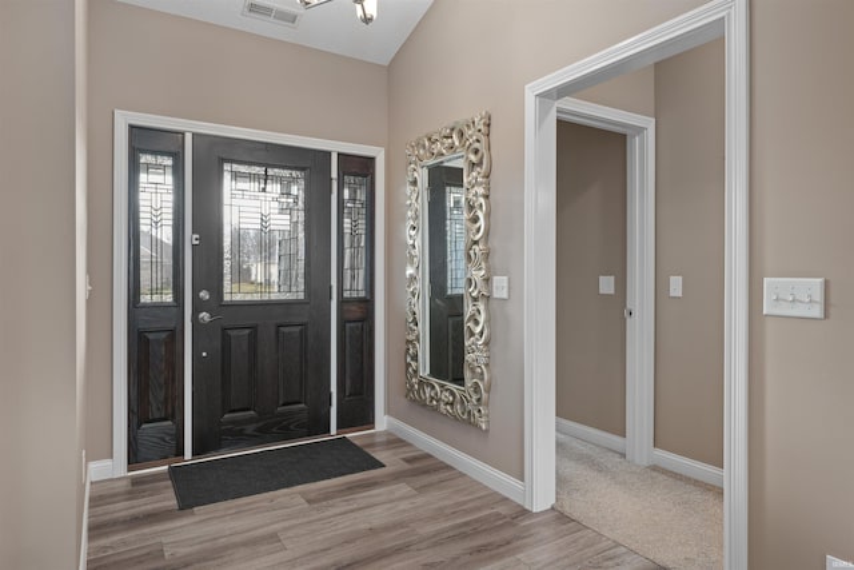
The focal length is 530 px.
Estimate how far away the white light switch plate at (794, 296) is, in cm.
164.4
